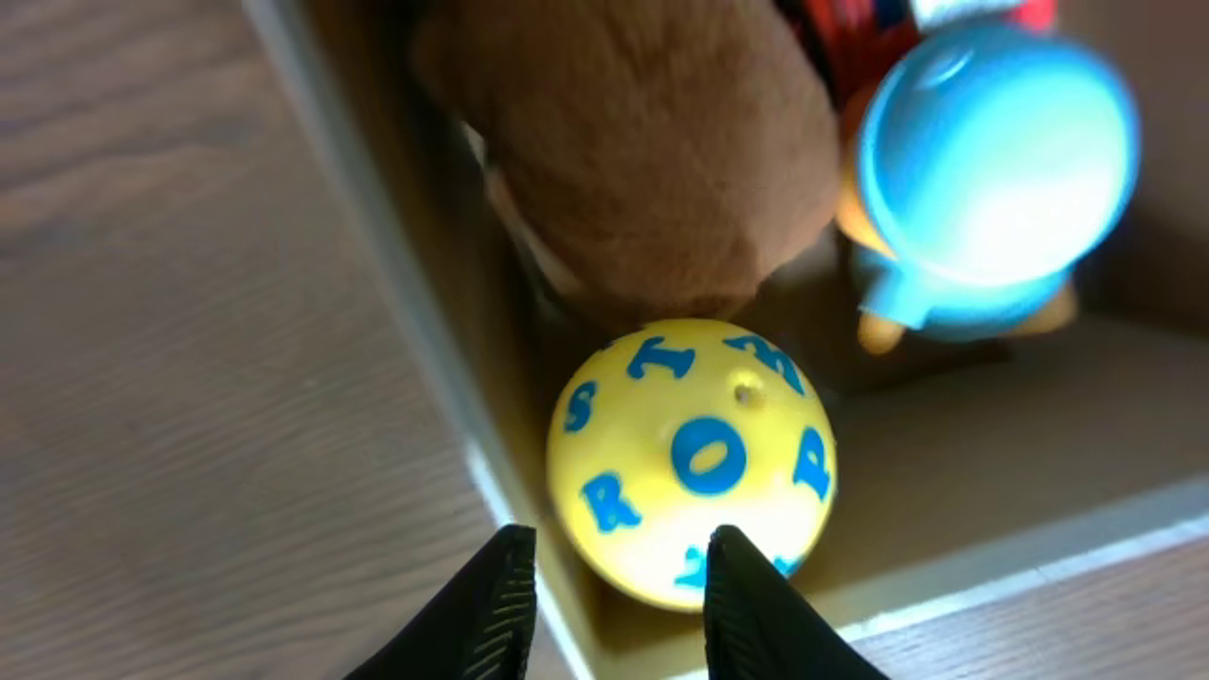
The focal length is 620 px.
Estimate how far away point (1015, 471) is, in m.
0.150
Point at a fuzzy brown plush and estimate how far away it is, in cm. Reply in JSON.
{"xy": [645, 104], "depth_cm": 11.7}
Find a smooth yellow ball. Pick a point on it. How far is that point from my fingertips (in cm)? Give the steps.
Where the fingertips would meet: pixel (602, 558), depth ≈ 9.5 cm
Smooth yellow ball: pixel (690, 431), depth ≈ 11.5 cm
Forward = object depth - fingertip depth = 11.5 - 9.5 = 2.0 cm
Right of the fingertips ≈ 1.6 cm
Down from the fingertips ≈ -1.7 cm
Distance = sqrt(forward^2 + right^2 + down^2) = sqrt(2.0^2 + 1.6^2 + (-1.7)^2) = 3.1 cm
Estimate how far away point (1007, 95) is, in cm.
11.4
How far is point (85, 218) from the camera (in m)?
0.207
